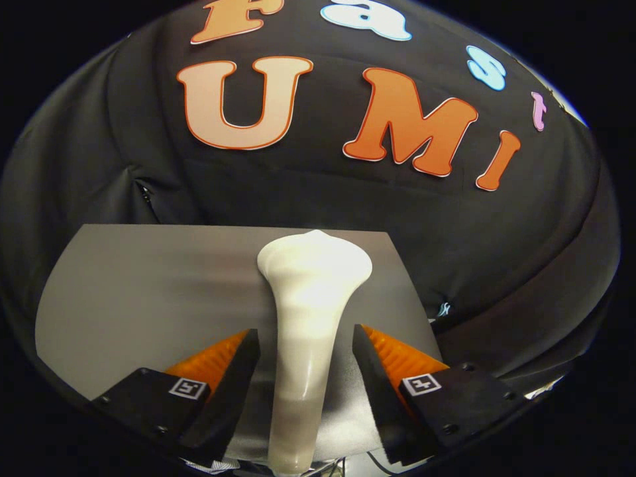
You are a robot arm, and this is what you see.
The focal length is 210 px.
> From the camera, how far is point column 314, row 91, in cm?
43.2 centimeters
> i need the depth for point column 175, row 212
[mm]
691 millimeters
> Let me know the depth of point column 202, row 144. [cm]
52.4 centimeters
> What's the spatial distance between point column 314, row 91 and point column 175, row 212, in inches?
27.1 inches
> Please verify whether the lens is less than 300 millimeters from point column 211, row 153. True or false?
false
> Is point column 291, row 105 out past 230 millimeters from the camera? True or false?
true
